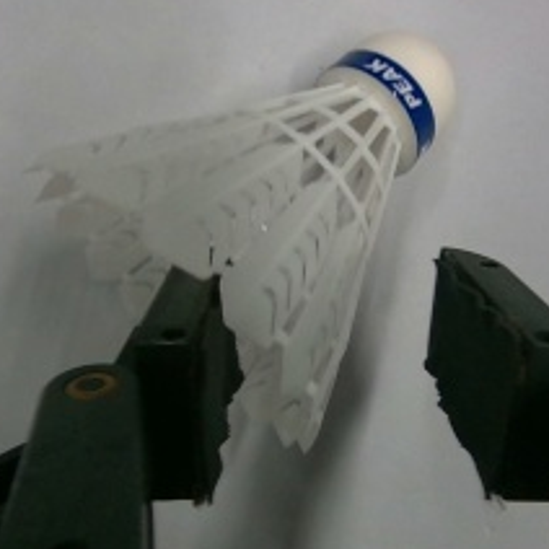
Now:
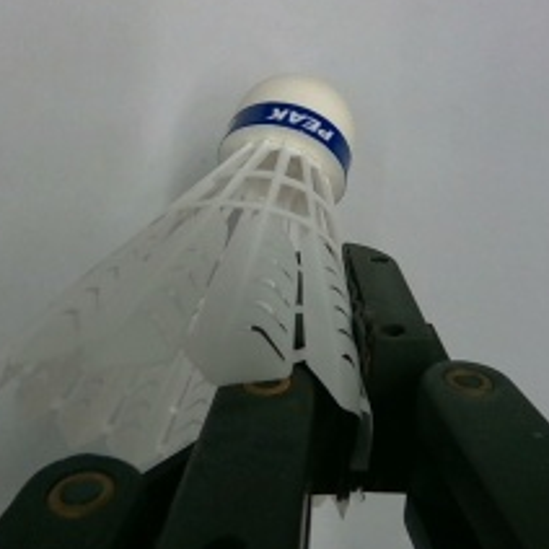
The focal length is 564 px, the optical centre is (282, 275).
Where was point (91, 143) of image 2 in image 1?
[197, 32]
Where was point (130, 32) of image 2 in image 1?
out of view
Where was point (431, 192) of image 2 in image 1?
out of view
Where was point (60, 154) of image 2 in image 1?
[160, 39]
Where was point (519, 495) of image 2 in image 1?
on the gripper
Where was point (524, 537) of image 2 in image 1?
on the gripper
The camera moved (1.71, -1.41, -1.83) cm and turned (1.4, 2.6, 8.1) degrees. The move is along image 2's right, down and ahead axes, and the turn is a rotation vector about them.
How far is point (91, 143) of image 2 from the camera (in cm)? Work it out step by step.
Same point in image 1: (197, 32)
Lens distortion: small
Without the rotation = (197, 32) rotated by (-1.4, -2.6, -8.1) degrees = (139, 62)
Parallax in y = 62 - 143 = -81 px
Pixels from centre = 62 - 275 = -213 px
Depth = (focal length * move down - pixels from centre * move ahead) / parallax = (564 * (-1.41) - (-213) * (-1.83)) / (-81) = (-795.24 - 389.79) / (-81) = -1185.03 / (-81) = 14.6 cm
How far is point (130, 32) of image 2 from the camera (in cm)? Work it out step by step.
Same point in image 1: out of view, so can't triangulate
Estimated depth: about 14.9 cm
